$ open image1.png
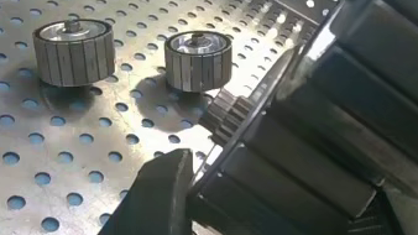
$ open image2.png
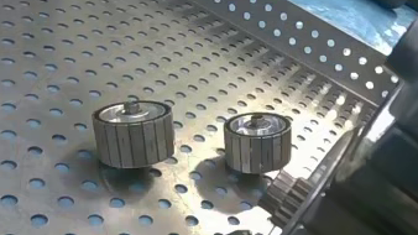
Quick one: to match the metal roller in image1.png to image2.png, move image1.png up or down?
down
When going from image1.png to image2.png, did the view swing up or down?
up
